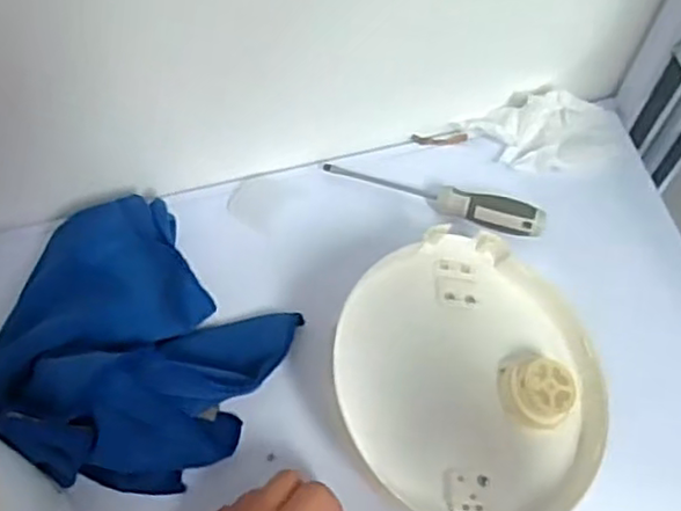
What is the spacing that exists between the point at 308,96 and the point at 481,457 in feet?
1.125

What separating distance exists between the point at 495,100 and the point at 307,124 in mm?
165

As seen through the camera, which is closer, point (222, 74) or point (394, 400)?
point (394, 400)

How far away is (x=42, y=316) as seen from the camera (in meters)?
0.544

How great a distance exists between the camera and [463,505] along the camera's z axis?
50.1cm

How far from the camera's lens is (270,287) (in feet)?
2.003

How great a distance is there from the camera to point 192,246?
61.5 cm

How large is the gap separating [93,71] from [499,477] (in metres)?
0.445

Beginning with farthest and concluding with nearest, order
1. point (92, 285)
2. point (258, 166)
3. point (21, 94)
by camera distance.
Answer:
point (258, 166) → point (21, 94) → point (92, 285)

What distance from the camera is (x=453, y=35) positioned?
2.174 feet

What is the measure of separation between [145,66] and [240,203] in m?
0.137

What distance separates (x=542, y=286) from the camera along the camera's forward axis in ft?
1.939

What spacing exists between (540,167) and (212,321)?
0.996 ft

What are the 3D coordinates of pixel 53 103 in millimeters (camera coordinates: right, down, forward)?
(-237, -126, 624)

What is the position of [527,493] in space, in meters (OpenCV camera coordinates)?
(0.127, 0.161, 0.521)

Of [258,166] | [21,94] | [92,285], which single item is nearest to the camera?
[92,285]

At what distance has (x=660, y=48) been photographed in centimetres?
63.2

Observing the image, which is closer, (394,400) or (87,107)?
(394,400)

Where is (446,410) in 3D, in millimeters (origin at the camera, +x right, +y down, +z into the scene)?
(73, 108, 530)

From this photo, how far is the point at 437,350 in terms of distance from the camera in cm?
54.5

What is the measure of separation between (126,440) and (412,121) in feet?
1.204

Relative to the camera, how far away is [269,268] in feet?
2.033

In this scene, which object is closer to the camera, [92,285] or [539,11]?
[92,285]
